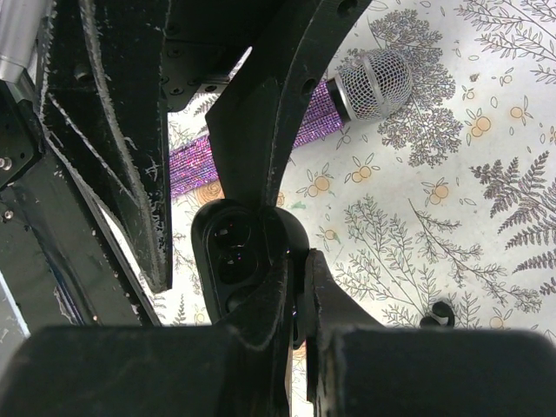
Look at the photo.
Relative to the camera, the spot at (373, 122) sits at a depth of 30 cm.
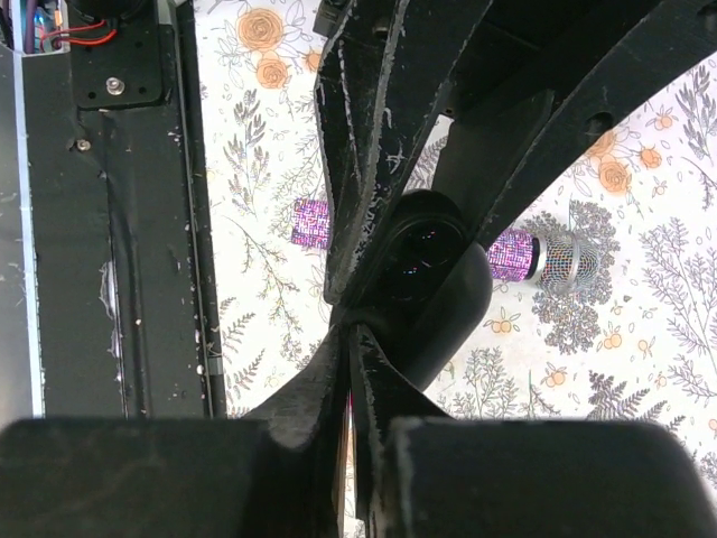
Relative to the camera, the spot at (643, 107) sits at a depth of 43 cm.
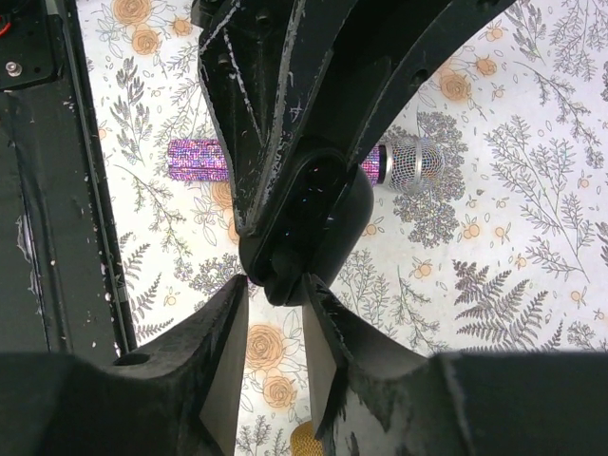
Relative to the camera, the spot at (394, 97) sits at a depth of 16 cm.
